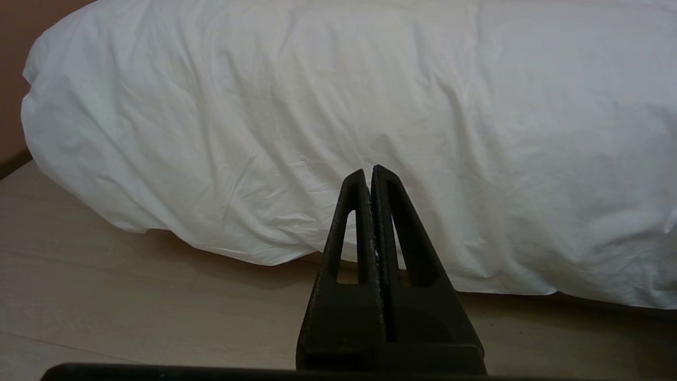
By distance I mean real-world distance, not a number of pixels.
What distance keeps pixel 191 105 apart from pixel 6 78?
3.619 feet

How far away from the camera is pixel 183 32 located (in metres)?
0.56

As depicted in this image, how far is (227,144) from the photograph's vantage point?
0.56 metres

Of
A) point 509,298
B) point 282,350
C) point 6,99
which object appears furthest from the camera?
point 6,99

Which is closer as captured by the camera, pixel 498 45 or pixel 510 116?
pixel 510 116

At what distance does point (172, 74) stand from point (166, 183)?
0.18 metres

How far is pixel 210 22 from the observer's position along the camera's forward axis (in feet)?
1.84

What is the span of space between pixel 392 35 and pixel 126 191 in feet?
1.75

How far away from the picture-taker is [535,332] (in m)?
0.77

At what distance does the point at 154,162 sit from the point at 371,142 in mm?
376

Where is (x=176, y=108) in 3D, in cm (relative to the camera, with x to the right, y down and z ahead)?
(-26.9, -14.2, 56.1)

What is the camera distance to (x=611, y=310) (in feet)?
2.61

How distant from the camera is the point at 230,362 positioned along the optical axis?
2.367 ft

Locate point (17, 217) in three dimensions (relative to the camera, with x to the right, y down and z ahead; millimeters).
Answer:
(-987, 67, 1040)

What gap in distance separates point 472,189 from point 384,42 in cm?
25.2

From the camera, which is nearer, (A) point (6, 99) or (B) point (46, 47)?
(B) point (46, 47)

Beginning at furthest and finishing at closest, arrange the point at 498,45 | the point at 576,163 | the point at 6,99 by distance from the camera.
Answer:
the point at 6,99 → the point at 498,45 → the point at 576,163

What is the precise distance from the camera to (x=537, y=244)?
0.50 metres

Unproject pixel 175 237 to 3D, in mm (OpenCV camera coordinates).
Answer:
(-472, 120, 978)

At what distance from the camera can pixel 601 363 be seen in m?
0.72

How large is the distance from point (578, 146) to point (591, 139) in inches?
0.68

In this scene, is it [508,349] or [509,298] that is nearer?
[508,349]

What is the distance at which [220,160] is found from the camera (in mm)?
567
